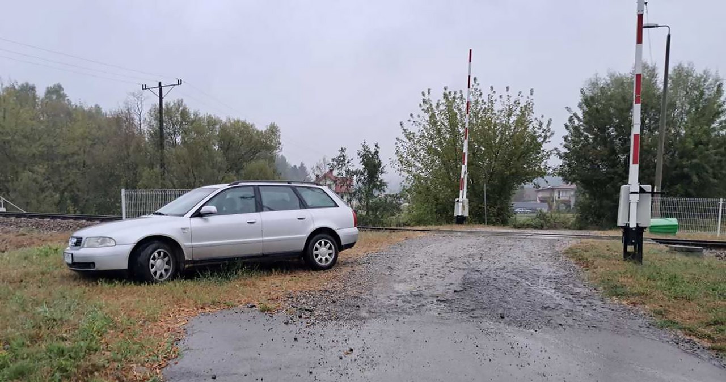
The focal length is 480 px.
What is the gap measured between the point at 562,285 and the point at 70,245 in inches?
272

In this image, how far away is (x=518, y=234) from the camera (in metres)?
14.8

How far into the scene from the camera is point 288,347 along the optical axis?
4.25 metres

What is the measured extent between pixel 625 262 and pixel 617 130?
22.3 m

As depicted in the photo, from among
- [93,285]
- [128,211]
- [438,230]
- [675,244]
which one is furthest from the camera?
[128,211]

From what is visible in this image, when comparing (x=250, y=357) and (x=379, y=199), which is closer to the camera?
(x=250, y=357)

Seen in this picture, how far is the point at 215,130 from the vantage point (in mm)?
40469

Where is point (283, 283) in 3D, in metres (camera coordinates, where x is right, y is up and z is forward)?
(-1.11, -1.30, 6.66)

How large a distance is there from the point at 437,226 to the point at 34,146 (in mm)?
37345

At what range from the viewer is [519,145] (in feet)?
77.4

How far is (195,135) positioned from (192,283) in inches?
1351

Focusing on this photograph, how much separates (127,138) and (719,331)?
4526 cm

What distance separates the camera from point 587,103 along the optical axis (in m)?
28.3

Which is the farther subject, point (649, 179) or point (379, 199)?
point (649, 179)

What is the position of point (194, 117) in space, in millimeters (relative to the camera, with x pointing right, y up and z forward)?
(-14405, 6291, 40812)

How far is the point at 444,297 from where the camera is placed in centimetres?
600

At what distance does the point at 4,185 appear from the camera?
3959 centimetres

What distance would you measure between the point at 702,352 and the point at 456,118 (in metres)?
21.0

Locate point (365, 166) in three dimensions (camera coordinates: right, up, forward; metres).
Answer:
(0.11, 1.06, 20.97)

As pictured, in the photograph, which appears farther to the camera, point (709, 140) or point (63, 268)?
point (709, 140)

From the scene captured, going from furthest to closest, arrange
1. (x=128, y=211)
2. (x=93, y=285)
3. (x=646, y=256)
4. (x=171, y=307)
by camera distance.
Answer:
(x=128, y=211) → (x=646, y=256) → (x=93, y=285) → (x=171, y=307)

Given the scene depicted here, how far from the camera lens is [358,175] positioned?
21.3m

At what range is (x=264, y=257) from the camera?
24.1 feet
